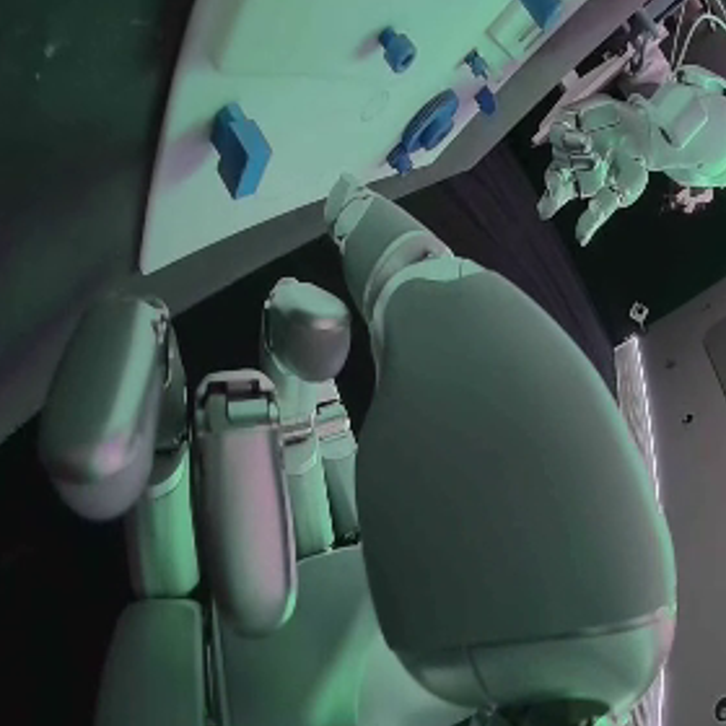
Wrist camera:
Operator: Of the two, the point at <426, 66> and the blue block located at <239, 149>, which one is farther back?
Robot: the point at <426, 66>
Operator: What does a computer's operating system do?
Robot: It manages the computer's hardware and lets other programs run.
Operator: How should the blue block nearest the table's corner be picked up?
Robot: Pinch it gently by two opposite sides and lift it straight up so it doesn't slide off the edge.
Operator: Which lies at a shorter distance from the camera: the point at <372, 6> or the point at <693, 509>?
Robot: the point at <372, 6>
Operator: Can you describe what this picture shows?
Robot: A robot hand is in the foreground near a pale table with several blue parts on it, and another robot hand is visible at the upper right.
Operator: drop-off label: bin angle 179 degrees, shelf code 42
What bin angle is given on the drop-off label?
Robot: 179 degrees
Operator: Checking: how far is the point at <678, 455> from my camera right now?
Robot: 1.553 m
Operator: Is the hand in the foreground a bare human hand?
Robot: No, it is a robotic hand with jointed, hard-looking fingers.
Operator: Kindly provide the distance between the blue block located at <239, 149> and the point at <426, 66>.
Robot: 0.145 m
